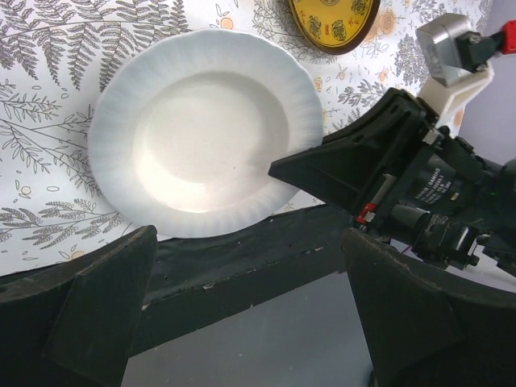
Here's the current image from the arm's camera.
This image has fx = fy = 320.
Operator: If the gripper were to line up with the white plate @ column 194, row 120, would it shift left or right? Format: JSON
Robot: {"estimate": "left"}
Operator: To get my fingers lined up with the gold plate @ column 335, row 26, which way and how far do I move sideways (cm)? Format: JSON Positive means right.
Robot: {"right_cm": 9.4}
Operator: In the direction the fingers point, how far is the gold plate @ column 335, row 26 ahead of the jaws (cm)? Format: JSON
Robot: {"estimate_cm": 29.2}
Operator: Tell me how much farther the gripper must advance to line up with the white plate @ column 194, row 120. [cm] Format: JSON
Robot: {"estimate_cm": 12.4}
